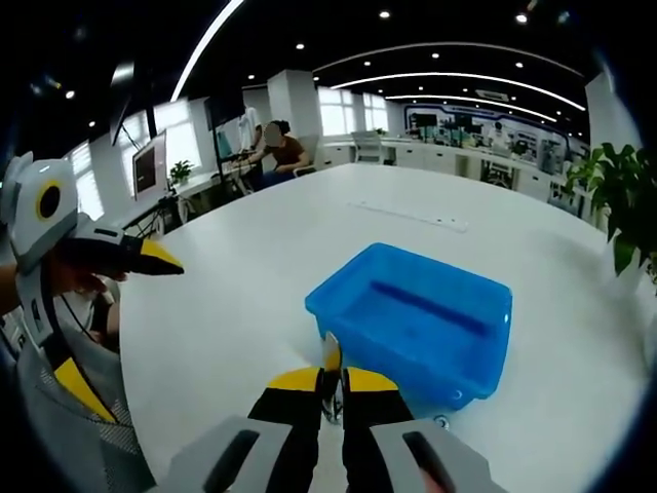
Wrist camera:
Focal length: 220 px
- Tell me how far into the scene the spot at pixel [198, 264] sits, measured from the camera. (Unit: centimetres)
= 36.2
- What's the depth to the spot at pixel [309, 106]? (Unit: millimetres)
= 3306
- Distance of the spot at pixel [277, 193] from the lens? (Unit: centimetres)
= 69.9
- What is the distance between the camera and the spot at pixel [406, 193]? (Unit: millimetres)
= 567
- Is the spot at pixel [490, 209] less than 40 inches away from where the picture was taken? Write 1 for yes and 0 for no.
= 1
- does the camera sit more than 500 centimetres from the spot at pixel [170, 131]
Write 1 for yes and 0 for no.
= 0
